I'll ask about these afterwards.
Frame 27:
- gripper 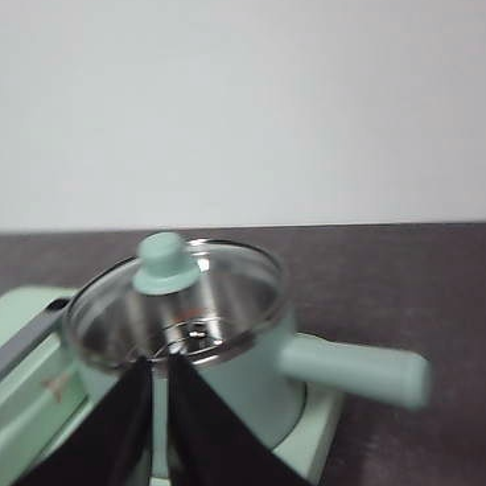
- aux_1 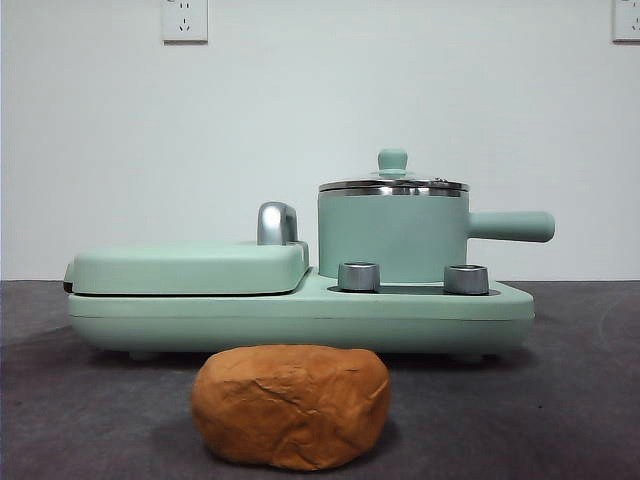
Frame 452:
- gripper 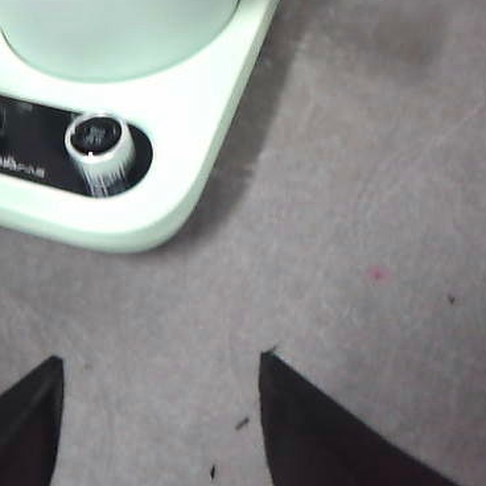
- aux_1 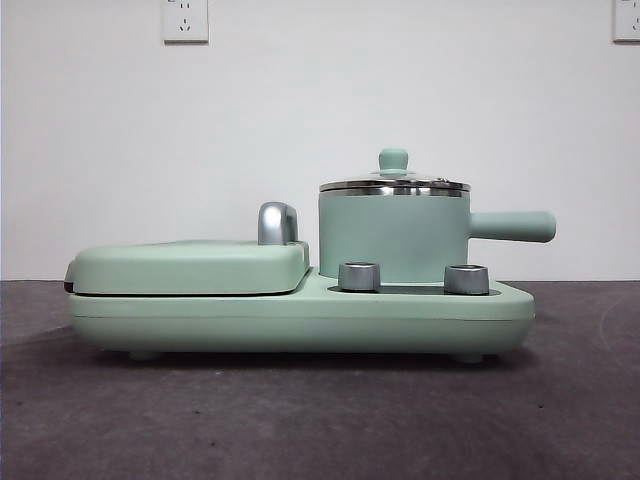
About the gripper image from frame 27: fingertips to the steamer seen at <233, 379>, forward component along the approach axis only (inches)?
8in
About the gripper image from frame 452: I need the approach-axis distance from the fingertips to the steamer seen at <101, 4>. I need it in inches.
8in
